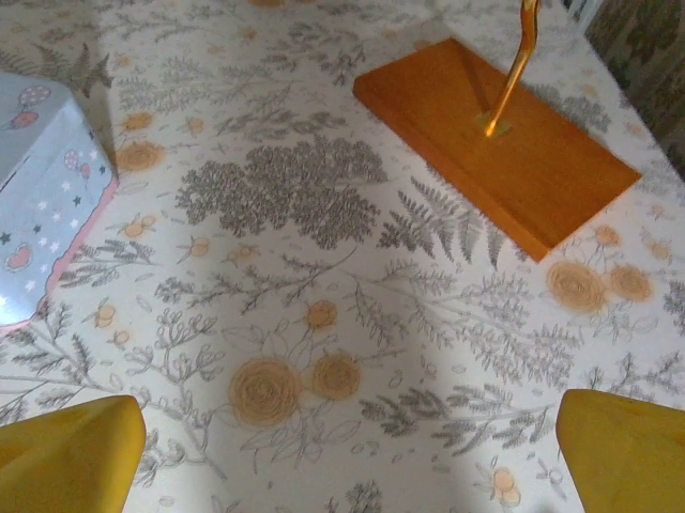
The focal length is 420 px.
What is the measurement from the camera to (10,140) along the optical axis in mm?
214

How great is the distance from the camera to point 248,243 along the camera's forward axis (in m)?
0.282

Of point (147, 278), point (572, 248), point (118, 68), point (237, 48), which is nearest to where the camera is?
point (147, 278)

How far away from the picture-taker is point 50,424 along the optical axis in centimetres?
7.8

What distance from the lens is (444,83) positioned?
0.357 meters

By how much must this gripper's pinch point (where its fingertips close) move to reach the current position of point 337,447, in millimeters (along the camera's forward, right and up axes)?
(128, -5, -66)

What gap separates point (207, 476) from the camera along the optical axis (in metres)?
0.209

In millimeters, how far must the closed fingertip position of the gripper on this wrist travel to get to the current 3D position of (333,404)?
147

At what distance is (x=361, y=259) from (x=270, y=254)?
6.1 centimetres

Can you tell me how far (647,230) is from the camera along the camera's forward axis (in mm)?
313

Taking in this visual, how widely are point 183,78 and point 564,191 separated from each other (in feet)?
1.069

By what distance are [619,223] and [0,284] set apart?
1.315 feet

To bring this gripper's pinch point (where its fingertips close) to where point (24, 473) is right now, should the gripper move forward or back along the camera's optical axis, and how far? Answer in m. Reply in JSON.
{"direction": "back", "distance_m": 0.030}

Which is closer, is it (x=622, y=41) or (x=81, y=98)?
(x=81, y=98)

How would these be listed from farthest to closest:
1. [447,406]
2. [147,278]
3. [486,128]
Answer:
[486,128] > [147,278] > [447,406]

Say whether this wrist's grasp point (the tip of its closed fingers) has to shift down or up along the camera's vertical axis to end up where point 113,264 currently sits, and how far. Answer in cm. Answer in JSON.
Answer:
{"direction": "up", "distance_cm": 3.0}

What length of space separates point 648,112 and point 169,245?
494 millimetres

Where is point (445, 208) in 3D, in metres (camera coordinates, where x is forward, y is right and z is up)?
(0.310, 0.074, 0.035)

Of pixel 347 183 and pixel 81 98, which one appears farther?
pixel 81 98

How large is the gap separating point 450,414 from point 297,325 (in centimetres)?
10.2

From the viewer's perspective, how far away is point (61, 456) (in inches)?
2.72

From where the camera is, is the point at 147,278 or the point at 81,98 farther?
the point at 81,98

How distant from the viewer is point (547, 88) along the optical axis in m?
0.396

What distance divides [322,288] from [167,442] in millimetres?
122

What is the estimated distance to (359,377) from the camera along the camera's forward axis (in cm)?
24.1

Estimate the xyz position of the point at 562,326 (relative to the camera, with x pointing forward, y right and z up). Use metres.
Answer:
(0.267, 0.140, -0.045)

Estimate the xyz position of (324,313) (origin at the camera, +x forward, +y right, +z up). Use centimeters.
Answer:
(26.0, -1.3, -3.6)
